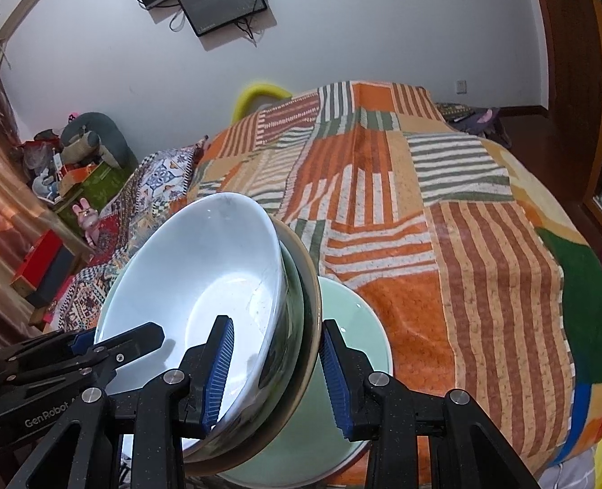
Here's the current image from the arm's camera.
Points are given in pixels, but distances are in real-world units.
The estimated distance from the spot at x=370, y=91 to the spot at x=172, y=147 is 135 centimetres.
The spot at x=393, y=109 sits 60 centimetres from the camera.
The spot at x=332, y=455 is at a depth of 15 centimetres.
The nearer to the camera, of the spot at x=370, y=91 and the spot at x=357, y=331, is the spot at x=357, y=331.
